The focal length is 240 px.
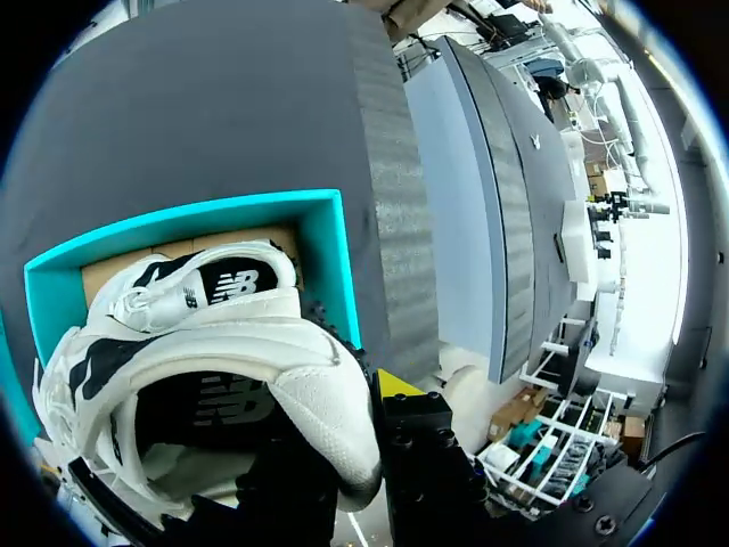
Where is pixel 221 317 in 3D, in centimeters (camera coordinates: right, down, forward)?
(-7.4, 2.0, 11.0)

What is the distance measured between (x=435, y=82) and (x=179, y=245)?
0.912m

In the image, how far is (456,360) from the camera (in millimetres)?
1585

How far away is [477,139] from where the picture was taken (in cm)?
57.2

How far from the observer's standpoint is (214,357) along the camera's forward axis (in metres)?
0.071

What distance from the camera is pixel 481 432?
2.105 meters

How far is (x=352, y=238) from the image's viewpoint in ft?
1.187

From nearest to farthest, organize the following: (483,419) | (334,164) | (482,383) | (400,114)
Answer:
(334,164)
(400,114)
(482,383)
(483,419)

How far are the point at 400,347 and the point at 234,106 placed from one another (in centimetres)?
49.4

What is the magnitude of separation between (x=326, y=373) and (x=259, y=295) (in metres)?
0.076

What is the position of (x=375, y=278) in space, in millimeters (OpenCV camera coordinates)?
(20, -1, 385)

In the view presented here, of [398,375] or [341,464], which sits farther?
[398,375]

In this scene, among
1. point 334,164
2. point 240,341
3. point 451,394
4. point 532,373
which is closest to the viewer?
point 240,341

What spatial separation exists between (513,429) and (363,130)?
3.451 metres

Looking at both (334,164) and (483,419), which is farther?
(483,419)

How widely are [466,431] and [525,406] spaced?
94.4 cm

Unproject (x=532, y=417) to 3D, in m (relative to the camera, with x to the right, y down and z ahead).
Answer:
(2.174, 1.769, 2.124)

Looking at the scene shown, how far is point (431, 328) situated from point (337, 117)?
425mm

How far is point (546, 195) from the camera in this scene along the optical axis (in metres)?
0.782

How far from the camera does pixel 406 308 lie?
423 mm

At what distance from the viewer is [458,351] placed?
62.54 inches

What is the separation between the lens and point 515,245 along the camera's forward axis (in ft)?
2.038

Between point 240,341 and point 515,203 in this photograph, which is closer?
point 240,341
